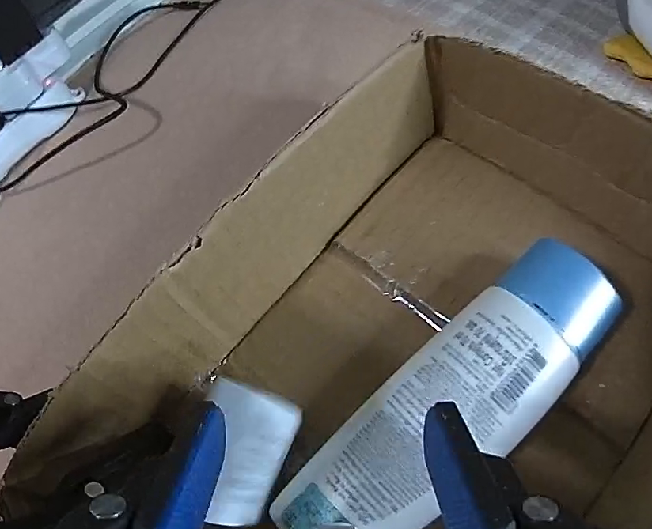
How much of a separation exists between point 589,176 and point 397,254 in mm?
92

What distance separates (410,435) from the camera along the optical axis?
0.15 m

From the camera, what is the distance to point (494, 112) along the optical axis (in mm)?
204

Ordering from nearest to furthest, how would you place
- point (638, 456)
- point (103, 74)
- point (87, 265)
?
1. point (638, 456)
2. point (87, 265)
3. point (103, 74)

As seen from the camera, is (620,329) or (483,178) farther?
(483,178)

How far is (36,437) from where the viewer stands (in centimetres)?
14.2

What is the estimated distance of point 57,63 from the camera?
31.6cm

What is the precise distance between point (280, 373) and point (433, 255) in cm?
8.1

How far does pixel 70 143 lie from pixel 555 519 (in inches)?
13.86

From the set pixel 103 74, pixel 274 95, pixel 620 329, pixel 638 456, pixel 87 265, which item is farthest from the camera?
pixel 103 74

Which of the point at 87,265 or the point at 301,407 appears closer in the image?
the point at 301,407

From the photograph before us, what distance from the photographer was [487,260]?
0.658 feet

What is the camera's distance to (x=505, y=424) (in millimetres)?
143

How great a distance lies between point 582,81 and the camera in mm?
248

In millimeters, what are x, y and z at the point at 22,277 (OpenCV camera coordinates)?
(-187, 6, 260)

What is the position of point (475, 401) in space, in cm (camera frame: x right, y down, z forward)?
(4.7, 4.3, 14.6)

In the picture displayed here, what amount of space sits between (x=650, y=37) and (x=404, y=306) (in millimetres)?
223

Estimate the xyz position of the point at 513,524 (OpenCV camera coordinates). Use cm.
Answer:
(2.9, 3.9, 6.3)

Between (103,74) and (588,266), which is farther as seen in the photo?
(103,74)

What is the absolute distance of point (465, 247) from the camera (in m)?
0.20

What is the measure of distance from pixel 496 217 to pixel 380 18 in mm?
180

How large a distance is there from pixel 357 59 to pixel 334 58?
15 millimetres

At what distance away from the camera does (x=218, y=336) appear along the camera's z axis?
0.19 meters
